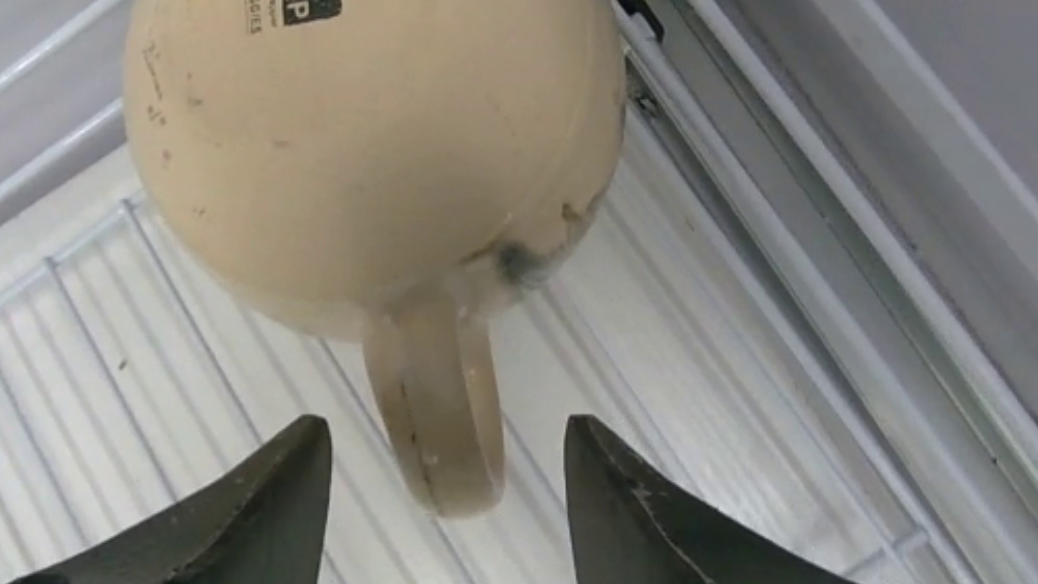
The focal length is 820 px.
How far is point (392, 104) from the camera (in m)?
0.130
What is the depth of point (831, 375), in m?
0.219
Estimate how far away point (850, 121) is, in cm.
21.5
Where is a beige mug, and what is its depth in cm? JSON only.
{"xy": [365, 67], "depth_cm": 13.0}
